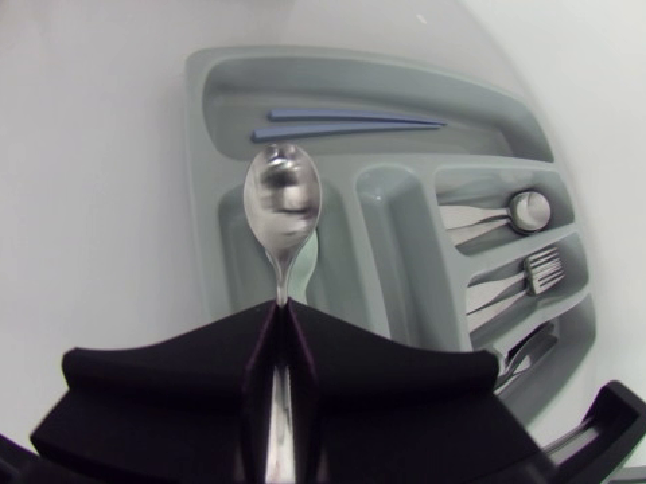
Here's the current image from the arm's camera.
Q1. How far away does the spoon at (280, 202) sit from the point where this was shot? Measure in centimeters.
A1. 9.9 cm.

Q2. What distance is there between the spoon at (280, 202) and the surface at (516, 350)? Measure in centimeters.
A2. 23.9 cm.

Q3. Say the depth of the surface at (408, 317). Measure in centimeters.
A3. 17.2 cm.

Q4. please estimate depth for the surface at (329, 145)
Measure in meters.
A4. 0.197 m.

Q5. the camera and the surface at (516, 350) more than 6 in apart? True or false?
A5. True.

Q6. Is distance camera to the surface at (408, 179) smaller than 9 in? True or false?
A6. True.

